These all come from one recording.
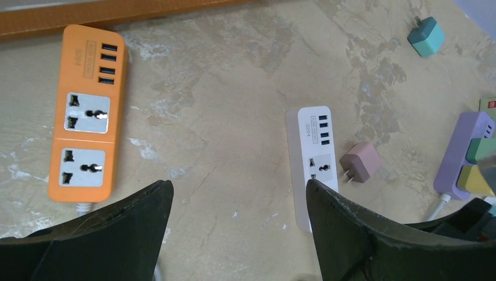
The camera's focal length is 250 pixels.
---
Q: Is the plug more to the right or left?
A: right
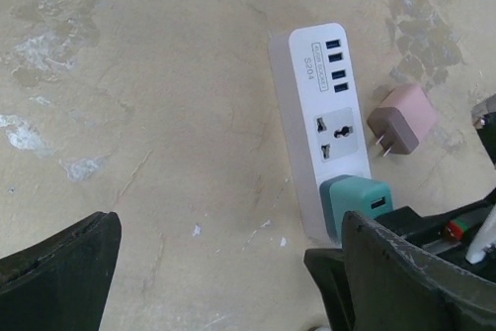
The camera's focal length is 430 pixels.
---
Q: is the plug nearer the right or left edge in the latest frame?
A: right
